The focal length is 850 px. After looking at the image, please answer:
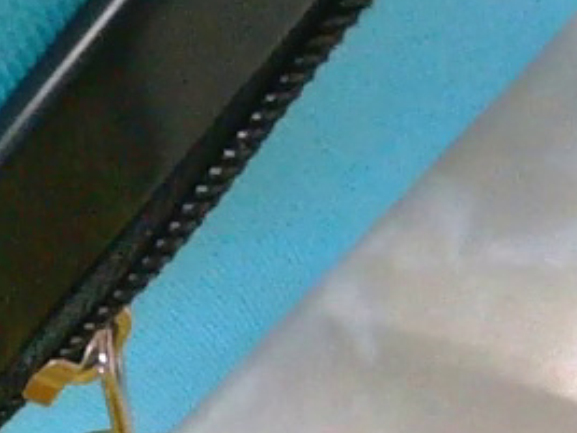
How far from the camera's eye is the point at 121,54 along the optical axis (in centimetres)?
6.8

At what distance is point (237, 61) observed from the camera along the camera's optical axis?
7.2cm

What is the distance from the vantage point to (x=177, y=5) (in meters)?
0.068

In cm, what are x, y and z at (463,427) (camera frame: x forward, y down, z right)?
(15.3, 3.5, 2.9)

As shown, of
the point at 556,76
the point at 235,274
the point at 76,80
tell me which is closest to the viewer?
the point at 76,80

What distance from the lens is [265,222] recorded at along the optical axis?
0.119 metres

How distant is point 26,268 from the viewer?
0.236 ft

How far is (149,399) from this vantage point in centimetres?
12.8

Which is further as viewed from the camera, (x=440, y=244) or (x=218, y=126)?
(x=440, y=244)

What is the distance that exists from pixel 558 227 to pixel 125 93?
99 mm

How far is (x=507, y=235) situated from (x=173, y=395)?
6.3 centimetres

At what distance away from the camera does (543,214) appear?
15.1 centimetres

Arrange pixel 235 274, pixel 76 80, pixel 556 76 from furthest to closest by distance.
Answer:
pixel 556 76
pixel 235 274
pixel 76 80

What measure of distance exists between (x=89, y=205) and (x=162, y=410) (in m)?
0.070

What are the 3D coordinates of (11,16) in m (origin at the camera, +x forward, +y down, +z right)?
(0.065, -0.016, -0.022)

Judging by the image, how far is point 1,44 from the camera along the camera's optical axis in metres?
0.065

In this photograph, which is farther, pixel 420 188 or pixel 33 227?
pixel 420 188

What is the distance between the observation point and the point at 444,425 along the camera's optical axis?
0.507 ft

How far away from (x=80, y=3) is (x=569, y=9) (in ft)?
0.336

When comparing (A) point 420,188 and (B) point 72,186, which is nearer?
(B) point 72,186

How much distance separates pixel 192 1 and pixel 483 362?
0.102 m

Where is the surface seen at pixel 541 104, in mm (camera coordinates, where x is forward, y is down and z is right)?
(154, -19, 42)
